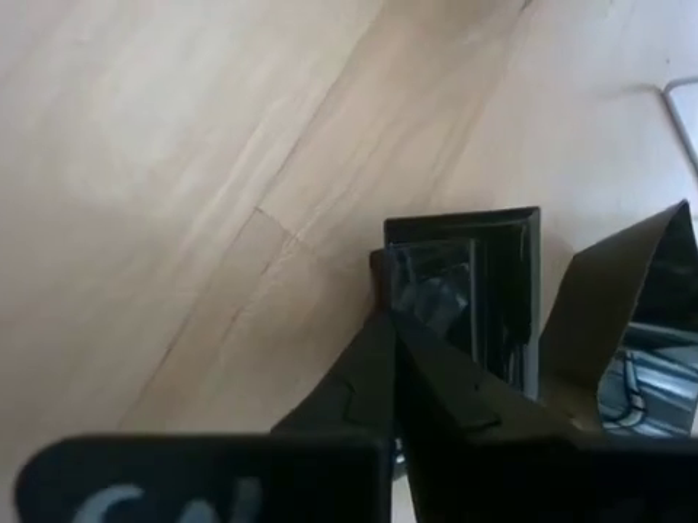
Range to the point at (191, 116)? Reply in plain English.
The distance between the camera and the point at (191, 116) comes out to 9.1 centimetres.
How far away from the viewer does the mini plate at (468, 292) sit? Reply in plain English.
The mini plate at (468, 292) is at a depth of 12.0 centimetres.
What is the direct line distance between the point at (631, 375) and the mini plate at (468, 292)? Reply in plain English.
The direct distance between the point at (631, 375) and the mini plate at (468, 292) works out to 12.3 centimetres.
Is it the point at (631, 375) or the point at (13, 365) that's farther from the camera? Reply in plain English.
Of the point at (631, 375) and the point at (13, 365), the one farther from the camera is the point at (631, 375).
